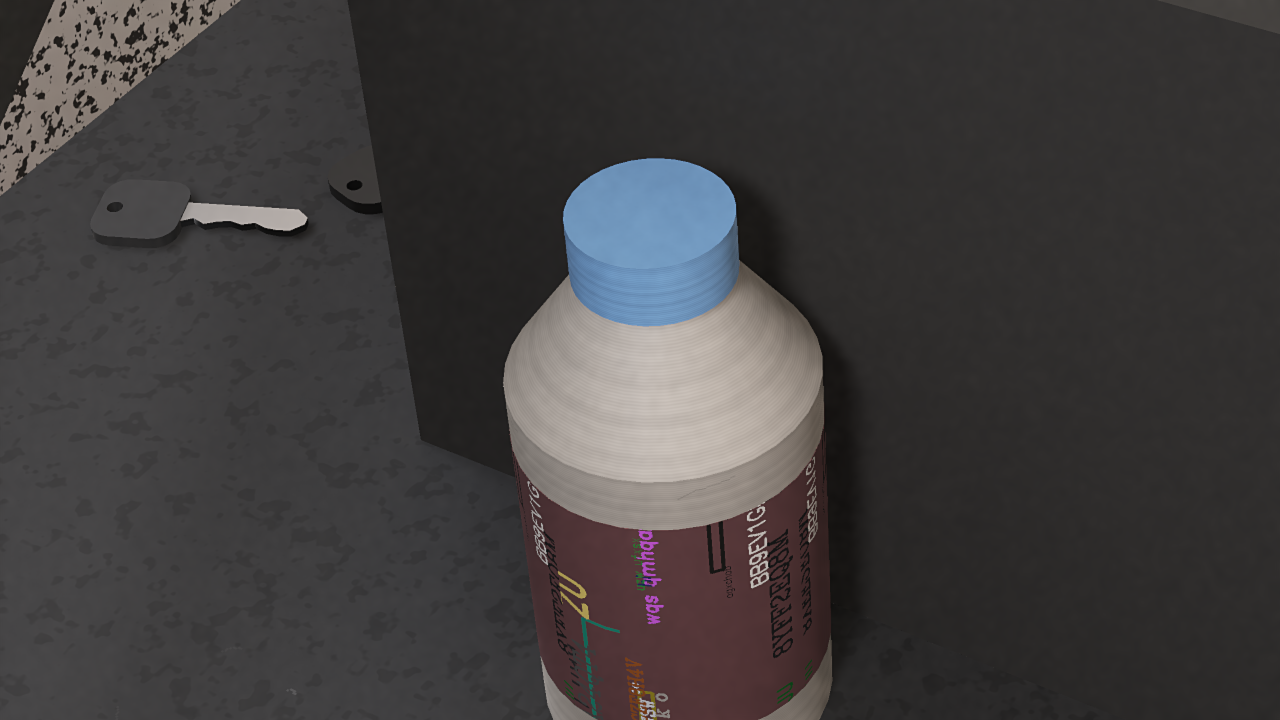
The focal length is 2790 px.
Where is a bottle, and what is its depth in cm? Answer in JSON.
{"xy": [671, 465], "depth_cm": 48.5}
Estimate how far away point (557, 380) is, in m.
0.49
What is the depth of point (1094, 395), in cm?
49.6
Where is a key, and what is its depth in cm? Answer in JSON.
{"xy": [174, 210], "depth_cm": 68.0}
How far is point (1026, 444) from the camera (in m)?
0.51
